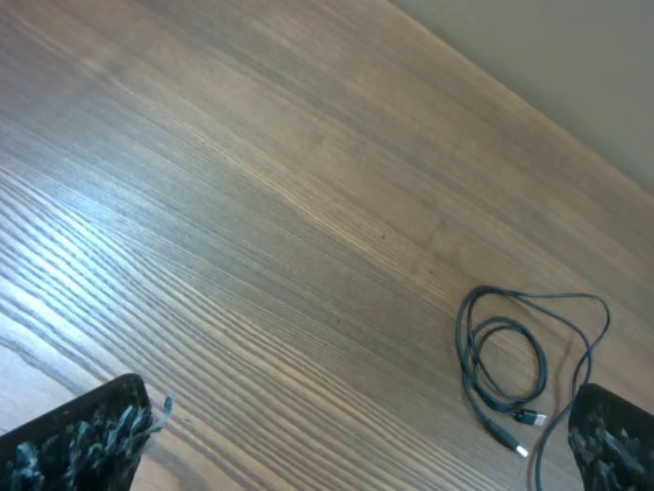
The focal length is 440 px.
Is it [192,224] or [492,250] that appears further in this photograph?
[492,250]

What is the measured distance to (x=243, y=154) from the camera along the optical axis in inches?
18.22

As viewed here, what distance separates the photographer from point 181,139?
449 millimetres

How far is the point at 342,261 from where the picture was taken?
0.447 metres

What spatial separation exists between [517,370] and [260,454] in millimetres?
275

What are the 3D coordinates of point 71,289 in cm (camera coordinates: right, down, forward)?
(-20.2, 3.5, 36.9)

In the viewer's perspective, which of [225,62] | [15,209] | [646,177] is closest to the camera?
[15,209]

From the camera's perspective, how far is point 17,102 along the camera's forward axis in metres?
0.418

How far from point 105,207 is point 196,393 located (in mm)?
179

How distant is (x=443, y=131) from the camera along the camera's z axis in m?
0.562

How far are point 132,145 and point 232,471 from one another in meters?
0.303

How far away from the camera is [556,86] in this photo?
2.022ft

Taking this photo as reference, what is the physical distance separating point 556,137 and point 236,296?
0.521 meters

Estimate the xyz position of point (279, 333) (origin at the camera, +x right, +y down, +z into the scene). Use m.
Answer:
(-0.041, 0.079, 0.402)

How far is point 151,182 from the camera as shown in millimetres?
424

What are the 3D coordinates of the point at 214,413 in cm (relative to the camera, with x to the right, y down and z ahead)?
(-8.9, 13.5, 36.2)

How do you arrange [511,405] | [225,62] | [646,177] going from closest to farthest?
1. [511,405]
2. [225,62]
3. [646,177]

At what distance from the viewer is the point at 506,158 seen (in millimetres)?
577

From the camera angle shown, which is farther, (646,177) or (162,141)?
(646,177)

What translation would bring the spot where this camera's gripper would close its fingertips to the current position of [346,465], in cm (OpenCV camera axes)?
(1.0, 15.3, 27.8)

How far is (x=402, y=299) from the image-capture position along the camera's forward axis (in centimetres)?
45.0

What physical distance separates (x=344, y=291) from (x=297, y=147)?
16.6cm

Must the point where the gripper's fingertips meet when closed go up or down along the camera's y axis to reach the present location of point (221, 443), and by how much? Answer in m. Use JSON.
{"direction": "down", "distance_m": 0.122}

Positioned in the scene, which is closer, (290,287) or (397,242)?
(290,287)

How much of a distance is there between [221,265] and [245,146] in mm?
133

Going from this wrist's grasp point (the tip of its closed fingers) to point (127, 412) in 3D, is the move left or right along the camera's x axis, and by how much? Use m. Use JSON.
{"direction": "left", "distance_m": 0.047}

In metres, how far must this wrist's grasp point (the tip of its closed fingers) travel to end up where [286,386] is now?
0.306
